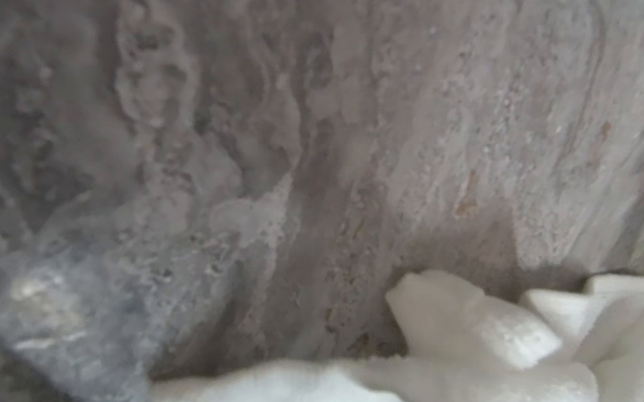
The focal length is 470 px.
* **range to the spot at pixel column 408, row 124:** 9.8 centimeters
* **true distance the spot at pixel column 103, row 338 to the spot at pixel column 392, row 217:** 6.6 centimeters
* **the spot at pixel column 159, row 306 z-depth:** 8.1 centimeters
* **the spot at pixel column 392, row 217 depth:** 11.1 centimeters
